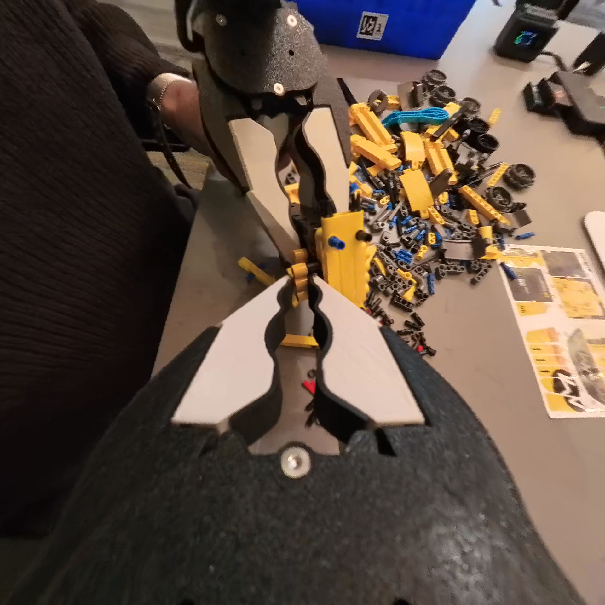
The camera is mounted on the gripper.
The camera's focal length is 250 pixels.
From where the camera is, is the point at 9,585 the more distant one compared to the point at 490,37? (Y/N) -> N
How far does the point at 414,202 sit from the point at 527,349 in m? Tell me briefly. -> 0.195 m
What distance is the point at 527,349 from the camera at in m? Answer in a sentence. -> That's 0.259 m.
What's the depth of the point at 25,518 in this frame in m? Tell me briefly. -> Maybe 0.217 m.
